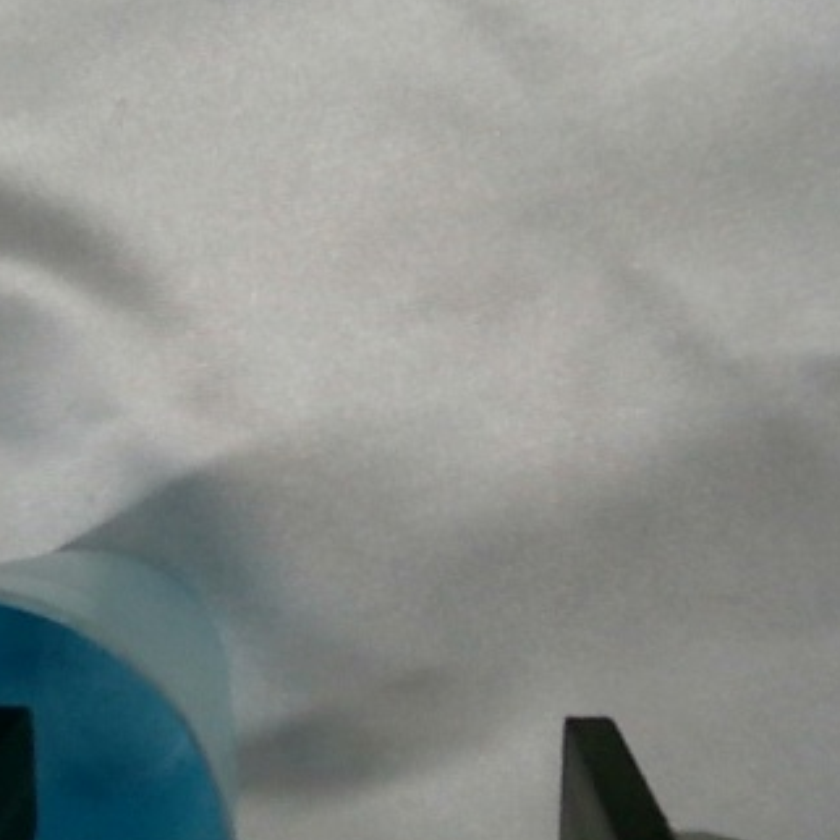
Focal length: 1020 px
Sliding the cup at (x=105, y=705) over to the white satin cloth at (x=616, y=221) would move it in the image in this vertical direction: up.
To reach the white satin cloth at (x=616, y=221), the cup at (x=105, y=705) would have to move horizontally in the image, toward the right.
